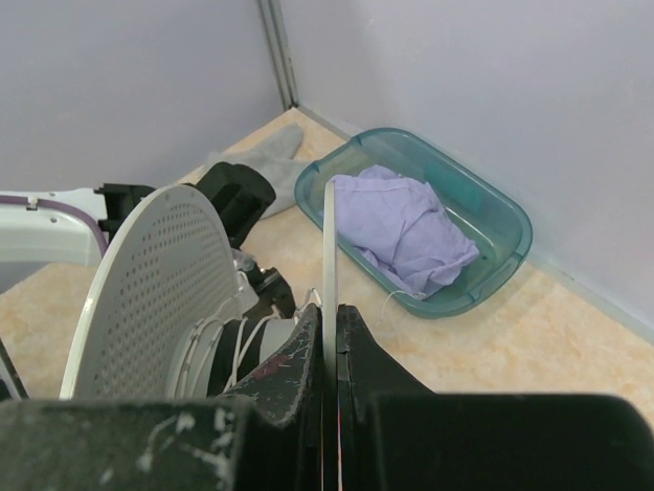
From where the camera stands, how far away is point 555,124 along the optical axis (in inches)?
22.63

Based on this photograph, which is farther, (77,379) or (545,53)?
(545,53)

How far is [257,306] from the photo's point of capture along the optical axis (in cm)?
45.9

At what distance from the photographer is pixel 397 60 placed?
732mm

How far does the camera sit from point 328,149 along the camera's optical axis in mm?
935

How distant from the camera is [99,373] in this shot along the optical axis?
0.125m

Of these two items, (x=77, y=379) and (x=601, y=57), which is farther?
(x=601, y=57)

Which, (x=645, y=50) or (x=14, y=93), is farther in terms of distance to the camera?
(x=14, y=93)

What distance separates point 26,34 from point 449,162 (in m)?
0.672

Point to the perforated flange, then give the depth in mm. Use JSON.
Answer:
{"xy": [151, 298], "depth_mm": 156}

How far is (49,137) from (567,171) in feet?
2.679

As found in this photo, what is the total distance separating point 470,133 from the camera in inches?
27.70

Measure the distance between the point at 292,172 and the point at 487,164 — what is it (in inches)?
14.59

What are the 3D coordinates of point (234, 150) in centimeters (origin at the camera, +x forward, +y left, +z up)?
(96.9, 19.3, 20.1)

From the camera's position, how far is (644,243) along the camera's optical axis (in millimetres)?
574

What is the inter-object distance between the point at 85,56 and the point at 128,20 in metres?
0.090

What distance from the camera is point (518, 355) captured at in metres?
0.631

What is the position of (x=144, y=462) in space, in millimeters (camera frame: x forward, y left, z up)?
(31, 12, -15)
